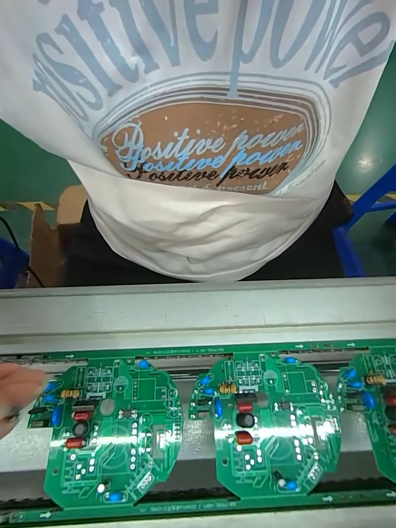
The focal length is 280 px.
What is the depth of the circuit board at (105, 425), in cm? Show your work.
Edge pixels: (28, 426), (182, 426)
Physical size ≈ 10.1 cm
Apparent size = 182 - 28 = 154 px
Distance = focal length × physical size / apparent size = 280 × 10.1 / 154 = 18.4 cm
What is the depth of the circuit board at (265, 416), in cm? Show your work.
Edge pixels: (189, 417), (339, 417)
Physical size ≈ 9.9 cm
Apparent size = 339 - 189 = 150 px
Distance = focal length × physical size / apparent size = 280 × 9.9 / 150 = 18.5 cm
